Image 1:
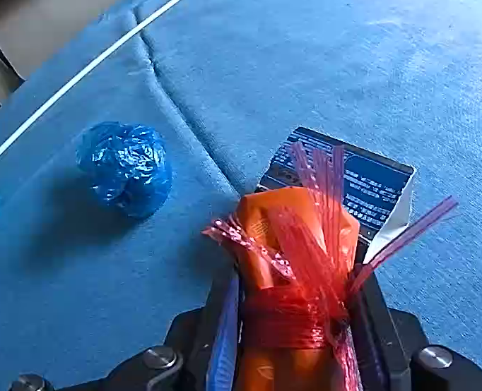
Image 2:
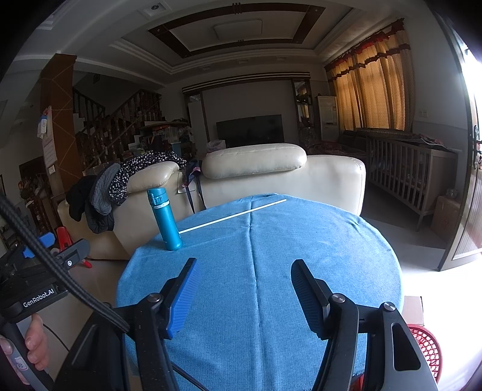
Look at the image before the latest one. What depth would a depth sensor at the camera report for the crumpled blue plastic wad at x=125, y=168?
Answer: 309 mm
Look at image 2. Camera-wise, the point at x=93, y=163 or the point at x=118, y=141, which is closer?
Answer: the point at x=93, y=163
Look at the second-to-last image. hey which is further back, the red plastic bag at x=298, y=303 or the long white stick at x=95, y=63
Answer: the long white stick
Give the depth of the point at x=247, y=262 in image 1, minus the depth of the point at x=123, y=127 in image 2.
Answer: -2628 mm
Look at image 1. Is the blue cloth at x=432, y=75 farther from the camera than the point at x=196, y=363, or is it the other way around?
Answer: the blue cloth at x=432, y=75
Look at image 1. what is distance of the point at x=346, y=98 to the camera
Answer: 355 mm
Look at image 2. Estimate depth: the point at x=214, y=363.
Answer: 250 mm
